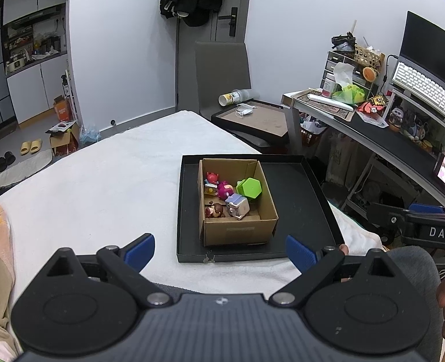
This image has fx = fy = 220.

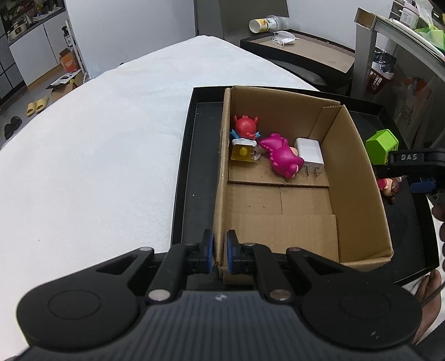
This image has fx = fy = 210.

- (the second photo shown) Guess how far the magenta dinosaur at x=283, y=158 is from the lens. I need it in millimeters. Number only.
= 239
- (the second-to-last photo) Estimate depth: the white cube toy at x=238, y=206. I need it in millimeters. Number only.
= 488
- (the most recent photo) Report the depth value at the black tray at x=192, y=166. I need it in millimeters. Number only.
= 284
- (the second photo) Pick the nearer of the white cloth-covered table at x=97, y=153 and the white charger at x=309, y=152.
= white charger
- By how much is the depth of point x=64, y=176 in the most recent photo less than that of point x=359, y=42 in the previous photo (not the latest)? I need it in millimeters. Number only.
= 353
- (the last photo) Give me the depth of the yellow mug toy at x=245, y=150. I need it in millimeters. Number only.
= 251
